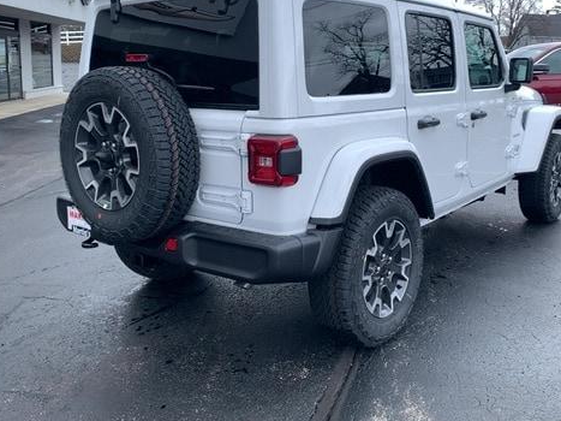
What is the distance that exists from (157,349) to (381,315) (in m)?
1.29

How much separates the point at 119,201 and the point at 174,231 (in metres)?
0.32

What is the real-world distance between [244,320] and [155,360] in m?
0.70

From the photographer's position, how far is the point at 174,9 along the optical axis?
3299 millimetres

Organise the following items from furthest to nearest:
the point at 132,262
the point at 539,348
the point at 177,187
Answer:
the point at 132,262, the point at 539,348, the point at 177,187

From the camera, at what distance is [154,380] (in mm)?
3239

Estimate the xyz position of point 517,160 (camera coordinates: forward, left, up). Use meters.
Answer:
(5.37, -2.09, 0.44)

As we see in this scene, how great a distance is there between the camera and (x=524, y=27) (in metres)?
62.1

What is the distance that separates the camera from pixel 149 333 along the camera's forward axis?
149 inches

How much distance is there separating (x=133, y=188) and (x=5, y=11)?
658 inches

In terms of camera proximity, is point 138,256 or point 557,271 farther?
point 557,271

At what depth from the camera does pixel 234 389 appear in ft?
10.3

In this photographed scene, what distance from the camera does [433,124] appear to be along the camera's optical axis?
150 inches

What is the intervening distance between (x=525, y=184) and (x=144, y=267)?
3771mm

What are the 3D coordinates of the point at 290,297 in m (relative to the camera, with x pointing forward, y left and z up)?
(4.32, -0.07, -0.61)

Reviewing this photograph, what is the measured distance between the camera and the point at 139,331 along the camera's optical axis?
150 inches

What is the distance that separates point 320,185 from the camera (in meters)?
3.08

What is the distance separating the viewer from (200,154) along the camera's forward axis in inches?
124

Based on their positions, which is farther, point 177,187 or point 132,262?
point 132,262

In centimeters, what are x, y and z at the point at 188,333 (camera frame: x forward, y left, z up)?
(378, 56, -74)

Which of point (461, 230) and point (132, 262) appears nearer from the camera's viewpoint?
point (132, 262)

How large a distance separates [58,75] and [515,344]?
22370 millimetres

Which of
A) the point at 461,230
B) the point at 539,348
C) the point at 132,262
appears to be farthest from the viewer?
the point at 461,230
